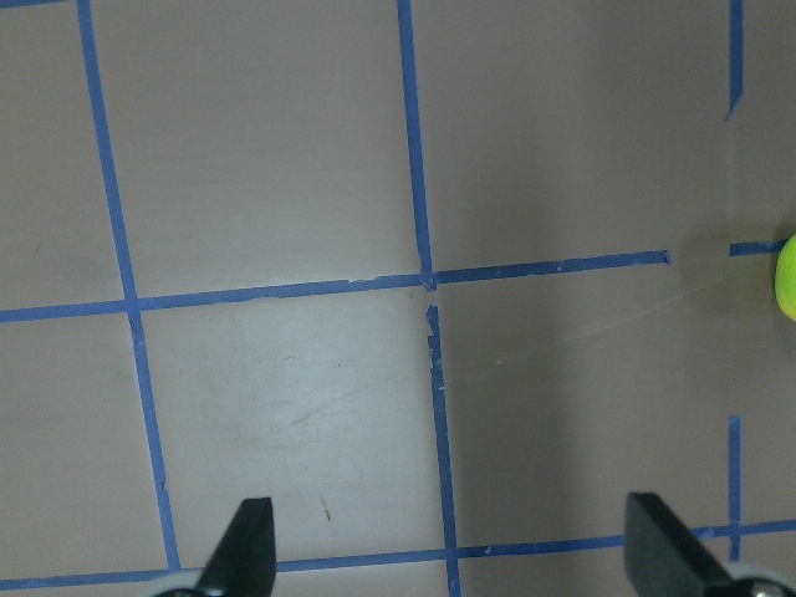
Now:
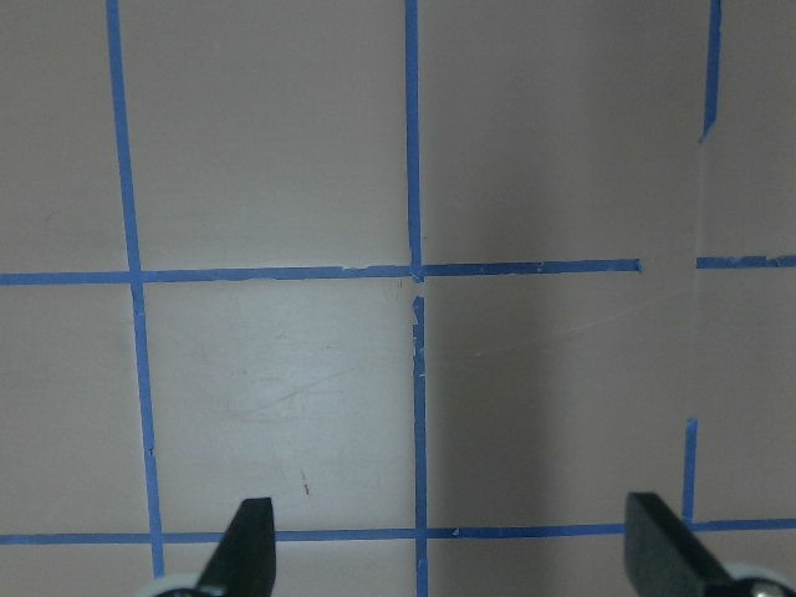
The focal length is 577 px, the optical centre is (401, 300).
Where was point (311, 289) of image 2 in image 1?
[317, 305]
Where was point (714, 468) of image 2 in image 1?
[760, 467]
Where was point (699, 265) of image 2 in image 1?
[733, 252]
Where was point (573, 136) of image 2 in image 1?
[588, 122]
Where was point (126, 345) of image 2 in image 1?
[128, 376]
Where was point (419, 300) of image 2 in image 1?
[433, 309]
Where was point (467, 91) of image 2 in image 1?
[469, 82]
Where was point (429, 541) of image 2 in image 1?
[460, 561]
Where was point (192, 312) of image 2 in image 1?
[194, 338]
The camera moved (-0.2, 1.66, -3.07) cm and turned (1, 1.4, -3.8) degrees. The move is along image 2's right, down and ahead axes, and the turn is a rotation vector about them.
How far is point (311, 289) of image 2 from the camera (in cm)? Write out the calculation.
In image 1: (317, 305)
Lens distortion: small
With the camera's turn undone = (317, 305) rotated by (-1, -1.4, 3.8) degrees = (302, 309)
Shift in y = 309 − 289 = 20 px
Pixels from centre = 309 − 300 = 9 px
Depth = (focal length × move down − pixels from centre × move ahead) ÷ shift = (577 × 1.66 − 9 × (-3.07)) ÷ 20 = (957.82 − (-27.63)) ÷ 20 = 985.45 ÷ 20 = 49.3 cm
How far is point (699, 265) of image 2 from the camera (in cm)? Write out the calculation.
In image 1: (733, 252)
Lens distortion: small
With the camera's turn undone = (733, 252) rotated by (-1, -1.4, 3.8) degrees = (716, 284)
Shift in y = 284 − 265 = 19 px
Pixels from centre = 284 − 300 = -16 px
Depth = (focal length × move down − pixels from centre × move ahead) ÷ shift = (577 × 1.66 − (-16) × (-3.07)) ÷ 19 = (957.82 − 49.12) ÷ 19 = 908.7 ÷ 19 = 47.8 cm
